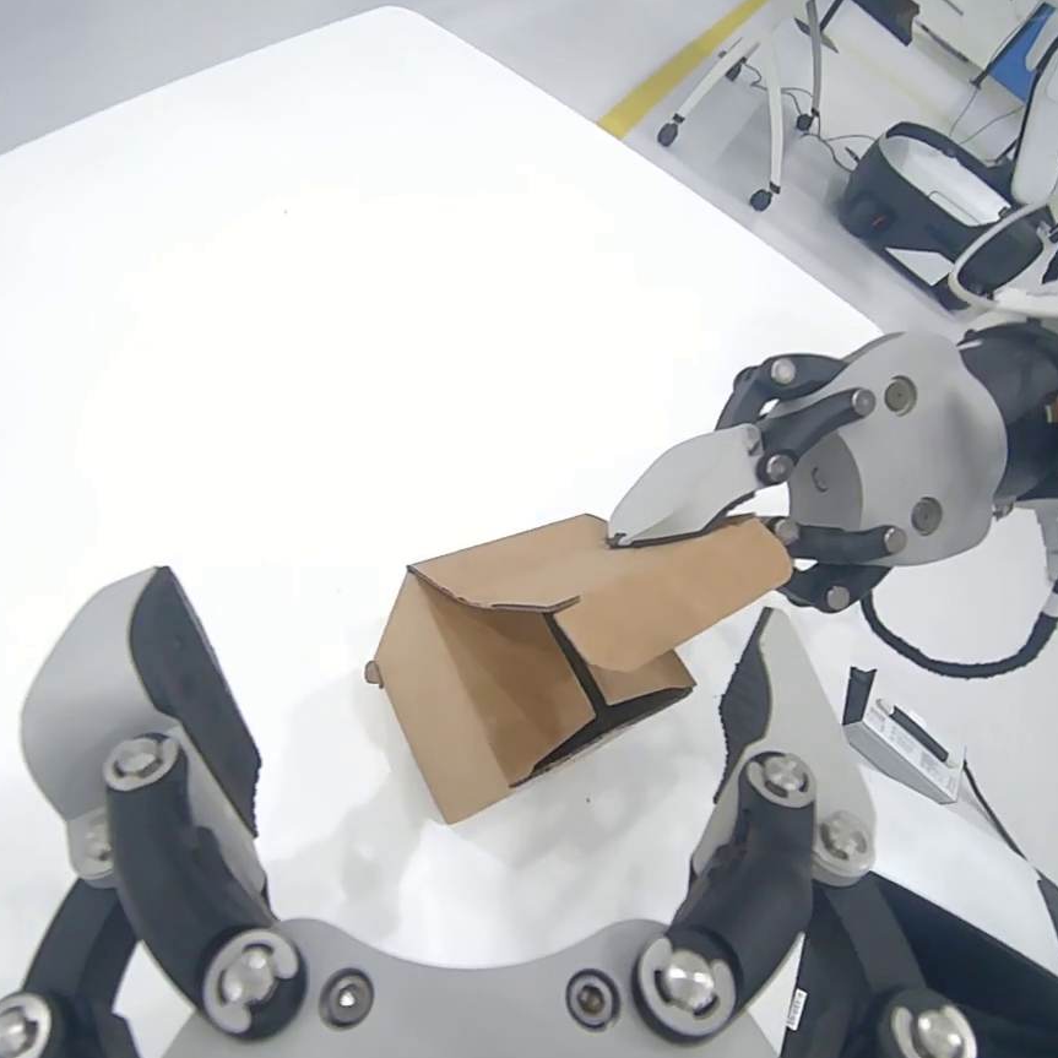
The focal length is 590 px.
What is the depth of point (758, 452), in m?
0.17
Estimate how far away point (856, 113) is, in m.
2.66
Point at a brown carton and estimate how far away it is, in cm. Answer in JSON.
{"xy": [476, 641], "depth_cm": 18.4}
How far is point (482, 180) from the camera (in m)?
0.45
